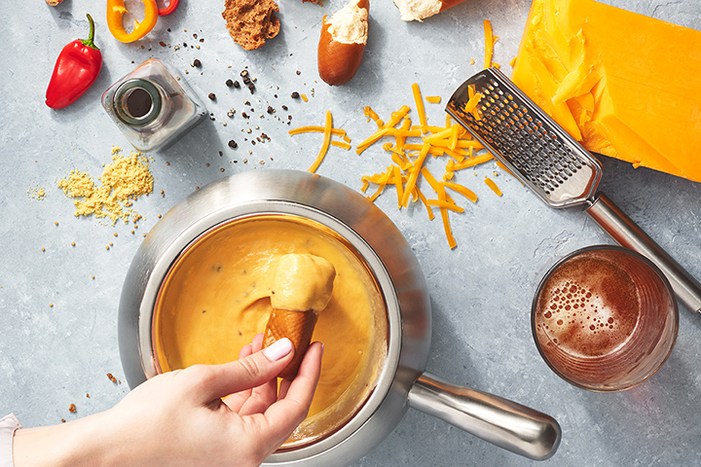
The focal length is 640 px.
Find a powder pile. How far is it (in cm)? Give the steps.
Pixel: (111, 188)
Opposite edges: (73, 201), (150, 173)
Span in pixels = √((150 − 73)² + (201 − 173)²) = 82 px
Actual span ≈ 5.2 cm
Depth = focal length × actual span ÷ span in pixels = 640 × 5.2 ÷ 82 = 40.6 cm
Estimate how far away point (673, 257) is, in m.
0.39
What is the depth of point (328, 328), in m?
0.33
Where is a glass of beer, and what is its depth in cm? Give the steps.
Pixel: (605, 319)
Opposite edges: (548, 270), (659, 366)
Span in pixels = √((659 − 548)² + (366 − 270)²) = 147 px
Actual span ≈ 8.5 cm
Depth = focal length × actual span ÷ span in pixels = 640 × 8.5 ÷ 147 = 37.0 cm
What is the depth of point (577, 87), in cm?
35.2
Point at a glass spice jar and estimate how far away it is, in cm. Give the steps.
Pixel: (153, 106)
Opposite edges: (104, 92), (202, 121)
Span in pixels = √((202 − 104)² + (121 − 92)²) = 102 px
Actual span ≈ 6.0 cm
Depth = focal length × actual span ÷ span in pixels = 640 × 6.0 ÷ 102 = 37.6 cm
